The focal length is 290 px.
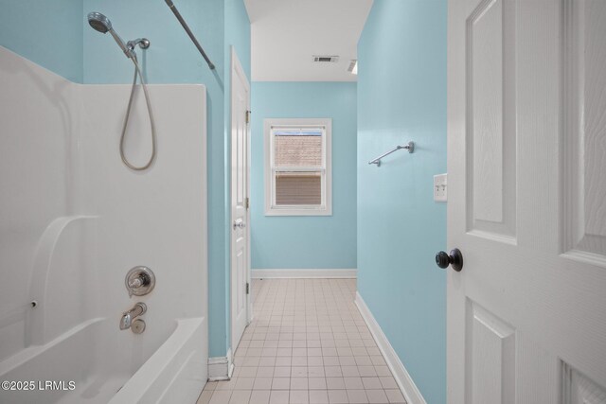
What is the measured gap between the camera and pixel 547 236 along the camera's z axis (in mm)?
519

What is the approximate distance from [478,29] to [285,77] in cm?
321

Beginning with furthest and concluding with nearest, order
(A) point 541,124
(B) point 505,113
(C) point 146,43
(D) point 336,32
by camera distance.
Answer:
1. (D) point 336,32
2. (C) point 146,43
3. (B) point 505,113
4. (A) point 541,124

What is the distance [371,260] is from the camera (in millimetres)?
2312

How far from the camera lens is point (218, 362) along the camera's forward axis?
168cm

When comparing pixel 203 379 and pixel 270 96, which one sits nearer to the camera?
pixel 203 379

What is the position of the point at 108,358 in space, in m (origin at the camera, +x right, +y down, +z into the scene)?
(-1.01, 0.81, 1.49)

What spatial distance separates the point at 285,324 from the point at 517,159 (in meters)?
2.22

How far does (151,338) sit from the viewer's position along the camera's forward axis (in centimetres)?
154

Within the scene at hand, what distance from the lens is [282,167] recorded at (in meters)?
3.83

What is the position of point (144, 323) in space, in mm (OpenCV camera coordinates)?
(-848, 648, 1530)

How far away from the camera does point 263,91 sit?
3.79m

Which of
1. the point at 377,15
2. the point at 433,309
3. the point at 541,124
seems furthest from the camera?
the point at 377,15

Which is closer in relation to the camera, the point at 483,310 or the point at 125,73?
the point at 483,310

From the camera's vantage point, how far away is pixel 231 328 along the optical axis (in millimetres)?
1798

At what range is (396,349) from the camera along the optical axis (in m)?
1.71

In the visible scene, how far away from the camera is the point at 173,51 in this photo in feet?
5.33

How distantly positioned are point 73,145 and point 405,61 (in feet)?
5.89

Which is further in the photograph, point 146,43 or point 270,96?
point 270,96

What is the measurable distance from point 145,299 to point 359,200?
6.38 ft

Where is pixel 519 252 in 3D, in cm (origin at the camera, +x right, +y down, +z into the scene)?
(45, 10, 59)

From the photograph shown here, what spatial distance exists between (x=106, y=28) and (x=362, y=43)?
82.6 inches

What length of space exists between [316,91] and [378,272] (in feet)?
8.65
